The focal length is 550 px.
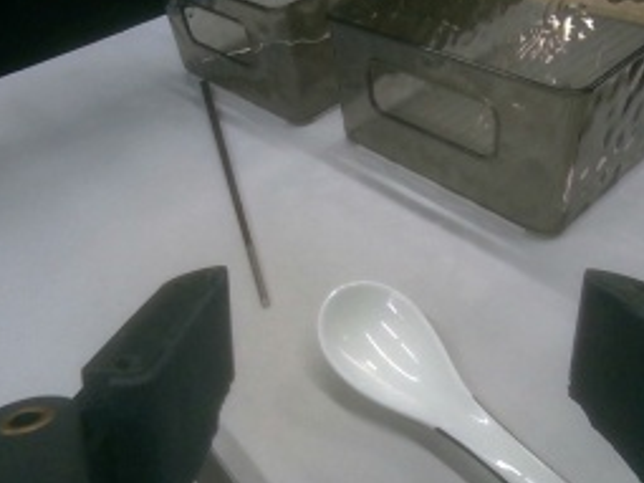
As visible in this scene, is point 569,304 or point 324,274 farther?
point 324,274

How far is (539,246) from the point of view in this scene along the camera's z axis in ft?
0.834

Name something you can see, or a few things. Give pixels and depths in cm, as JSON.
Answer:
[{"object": "white spoon", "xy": [412, 372], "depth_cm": 20.1}]

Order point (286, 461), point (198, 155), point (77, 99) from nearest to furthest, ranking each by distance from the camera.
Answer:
point (286, 461) → point (198, 155) → point (77, 99)

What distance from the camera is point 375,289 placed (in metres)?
0.221

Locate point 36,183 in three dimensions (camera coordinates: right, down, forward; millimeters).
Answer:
(-181, -37, 361)

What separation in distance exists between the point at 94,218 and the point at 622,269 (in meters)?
0.279

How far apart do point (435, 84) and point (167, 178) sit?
174 millimetres

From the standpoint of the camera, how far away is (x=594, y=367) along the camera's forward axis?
0.092 metres

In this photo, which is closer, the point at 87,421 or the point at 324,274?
the point at 87,421

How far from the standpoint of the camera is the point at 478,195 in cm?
27.5

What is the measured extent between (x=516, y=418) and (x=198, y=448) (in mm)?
145

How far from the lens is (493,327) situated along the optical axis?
22.4 cm

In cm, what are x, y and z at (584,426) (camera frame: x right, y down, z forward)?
(9.4, 6.6, 18.7)

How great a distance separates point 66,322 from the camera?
265mm

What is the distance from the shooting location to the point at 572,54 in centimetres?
38.5

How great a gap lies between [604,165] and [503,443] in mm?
147

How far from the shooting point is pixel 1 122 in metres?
0.430
